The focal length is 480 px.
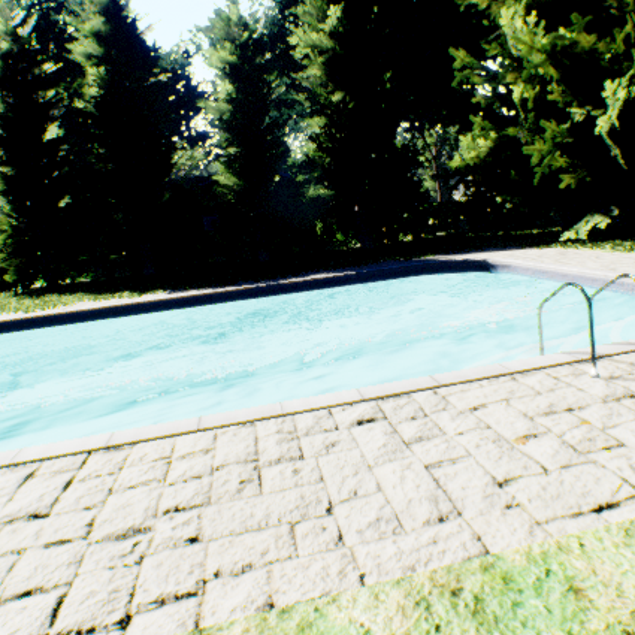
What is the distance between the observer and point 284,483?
3770mm

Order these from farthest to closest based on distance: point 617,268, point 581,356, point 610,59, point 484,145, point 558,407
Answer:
point 484,145 → point 610,59 → point 617,268 → point 581,356 → point 558,407

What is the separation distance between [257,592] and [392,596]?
71 centimetres

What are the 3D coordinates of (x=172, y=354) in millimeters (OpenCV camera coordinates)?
(-4327, 1028, 14692)

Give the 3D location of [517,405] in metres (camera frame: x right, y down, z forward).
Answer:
(1.86, 0.79, 4.54)

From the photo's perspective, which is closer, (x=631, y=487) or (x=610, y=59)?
(x=631, y=487)

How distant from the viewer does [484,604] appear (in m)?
2.51

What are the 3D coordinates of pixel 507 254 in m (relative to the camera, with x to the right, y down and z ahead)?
(6.21, -2.10, 15.35)

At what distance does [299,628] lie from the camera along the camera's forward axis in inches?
99.3

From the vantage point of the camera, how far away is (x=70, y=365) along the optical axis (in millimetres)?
14274

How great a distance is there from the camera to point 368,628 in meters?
2.47

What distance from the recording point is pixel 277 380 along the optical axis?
13.2 meters

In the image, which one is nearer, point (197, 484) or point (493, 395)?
point (197, 484)

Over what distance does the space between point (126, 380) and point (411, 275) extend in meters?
9.30

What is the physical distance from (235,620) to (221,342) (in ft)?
41.1

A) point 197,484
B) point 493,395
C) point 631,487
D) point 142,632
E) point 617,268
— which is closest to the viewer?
point 142,632

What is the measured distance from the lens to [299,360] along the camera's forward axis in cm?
1456

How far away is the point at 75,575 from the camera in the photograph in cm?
308

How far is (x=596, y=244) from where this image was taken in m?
15.0

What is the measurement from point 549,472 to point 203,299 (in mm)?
12250

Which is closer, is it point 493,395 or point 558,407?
point 558,407

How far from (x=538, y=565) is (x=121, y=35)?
22896mm

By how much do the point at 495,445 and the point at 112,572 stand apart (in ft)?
9.12
